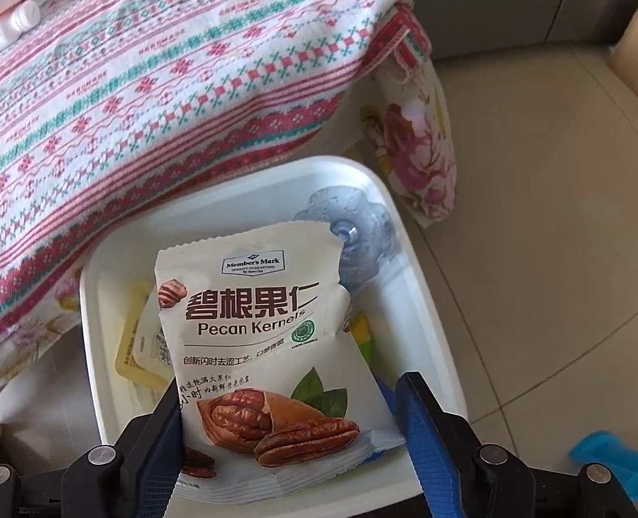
1. Farther one, the surface at (126, 225) or the surface at (178, 421)? Answer in JSON.
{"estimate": "surface at (126, 225)"}
2. Tell me the distance between the camera and the surface at (31, 187). In m, please. Answer in JSON.
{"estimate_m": 0.202}
3. Report the point-to-point distance between the surface at (240, 400) and the surface at (150, 375). In m, please. Answer in JSON.
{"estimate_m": 0.186}
4. which one is more distant the surface at (150, 375) or the surface at (240, 400)
Answer in JSON.
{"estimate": "surface at (150, 375)"}
5. Let me know the depth of the surface at (242, 487). In m, please. Answer in JSON.
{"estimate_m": 0.094}
